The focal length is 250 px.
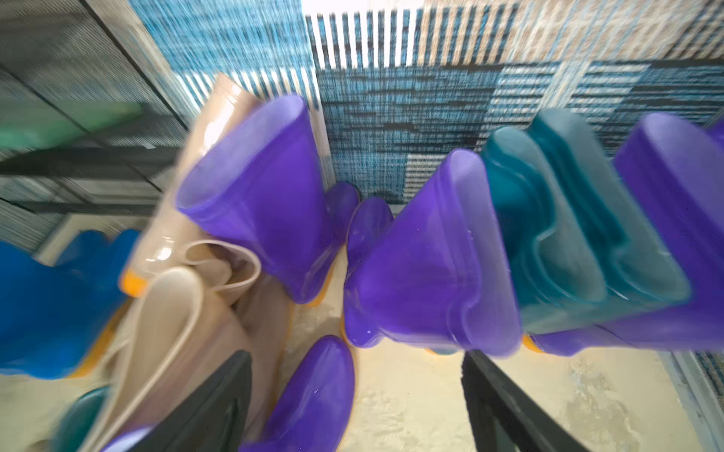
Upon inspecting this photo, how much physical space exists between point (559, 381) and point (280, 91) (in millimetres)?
560

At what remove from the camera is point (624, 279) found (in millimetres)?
153

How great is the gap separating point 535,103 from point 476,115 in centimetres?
8.0

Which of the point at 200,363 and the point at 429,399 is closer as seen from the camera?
the point at 200,363

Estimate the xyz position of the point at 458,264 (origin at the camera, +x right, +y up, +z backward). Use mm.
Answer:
(78, -30, -198)

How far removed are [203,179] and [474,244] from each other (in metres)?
0.234

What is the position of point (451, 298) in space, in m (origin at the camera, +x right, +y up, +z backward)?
(0.068, -0.051, -0.184)

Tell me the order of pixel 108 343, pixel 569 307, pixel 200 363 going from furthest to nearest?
pixel 108 343
pixel 200 363
pixel 569 307

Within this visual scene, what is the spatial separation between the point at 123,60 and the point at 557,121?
54.7 cm

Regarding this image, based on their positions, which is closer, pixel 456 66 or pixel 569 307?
pixel 569 307

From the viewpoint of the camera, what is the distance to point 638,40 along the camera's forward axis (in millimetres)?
300

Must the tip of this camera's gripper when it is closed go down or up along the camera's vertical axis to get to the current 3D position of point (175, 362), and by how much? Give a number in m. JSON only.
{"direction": "down", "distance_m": 0.032}

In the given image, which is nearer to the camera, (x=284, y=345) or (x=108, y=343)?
(x=284, y=345)

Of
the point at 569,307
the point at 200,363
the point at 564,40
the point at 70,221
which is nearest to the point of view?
the point at 569,307

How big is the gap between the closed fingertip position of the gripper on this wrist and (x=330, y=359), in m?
0.279

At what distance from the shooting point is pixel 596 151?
0.666 ft

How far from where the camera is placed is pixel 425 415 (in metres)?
0.342

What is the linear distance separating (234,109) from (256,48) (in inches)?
5.15

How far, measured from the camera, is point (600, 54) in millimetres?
315

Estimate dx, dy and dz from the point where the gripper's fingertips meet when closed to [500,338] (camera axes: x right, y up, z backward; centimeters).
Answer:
(8.8, -1.6, -6.2)

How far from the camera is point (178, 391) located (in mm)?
174

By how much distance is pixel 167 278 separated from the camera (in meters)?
0.176

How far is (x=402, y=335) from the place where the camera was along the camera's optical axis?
0.218 m

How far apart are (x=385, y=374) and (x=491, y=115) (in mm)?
397

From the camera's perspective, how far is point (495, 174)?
0.227 metres

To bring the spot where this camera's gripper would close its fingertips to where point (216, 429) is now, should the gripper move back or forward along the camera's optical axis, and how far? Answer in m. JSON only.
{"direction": "back", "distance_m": 0.018}

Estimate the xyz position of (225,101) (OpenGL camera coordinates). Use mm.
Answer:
(-136, 118, -261)
